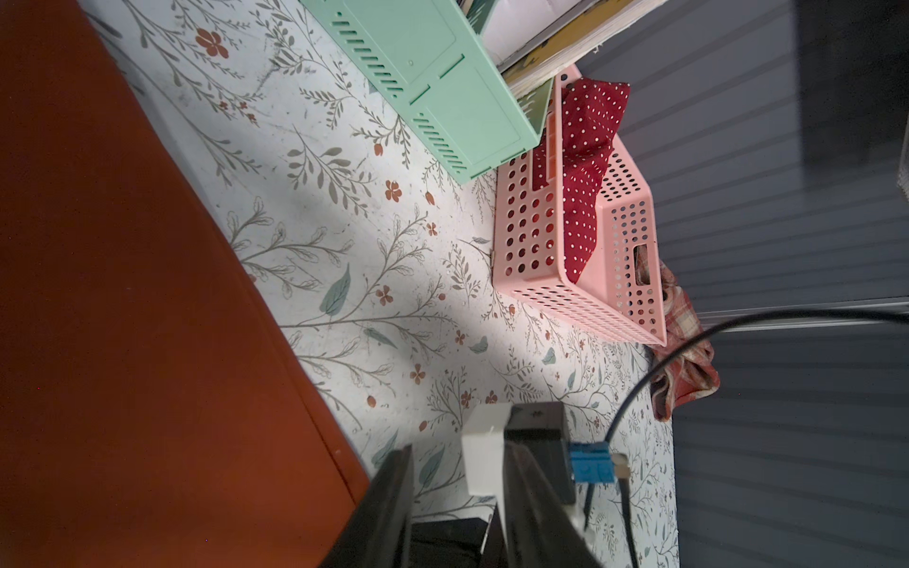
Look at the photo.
[request] How far must you still advance to be level with the dotted cloth at (594, 101)? A rough figure will do.
[reply] About 35 centimetres, forward only.
[request] Relative to my gripper, is the dotted cloth at (594, 101) on the left or the right?
[reply] Looks like right.
